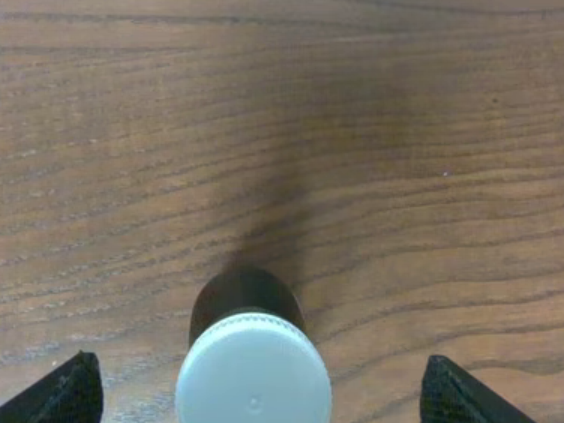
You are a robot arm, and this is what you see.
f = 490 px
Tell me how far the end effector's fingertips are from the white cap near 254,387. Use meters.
0.005
